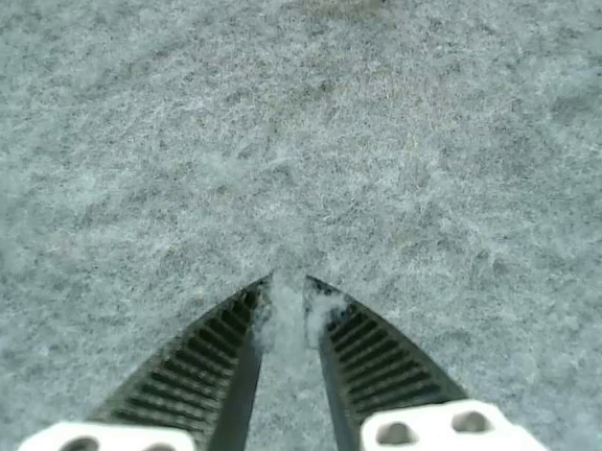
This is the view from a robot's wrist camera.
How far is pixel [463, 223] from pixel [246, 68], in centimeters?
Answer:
10.4cm.
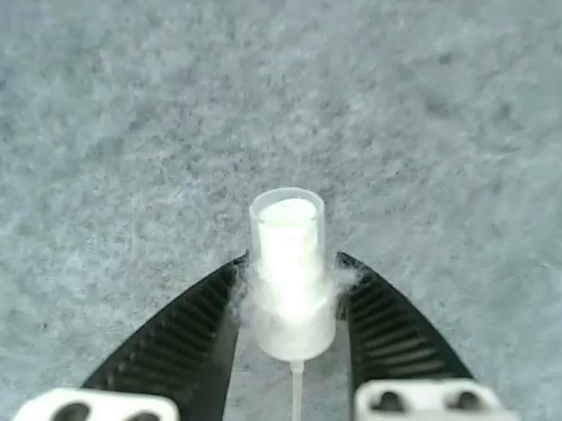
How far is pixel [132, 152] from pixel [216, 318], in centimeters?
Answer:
6.7cm.
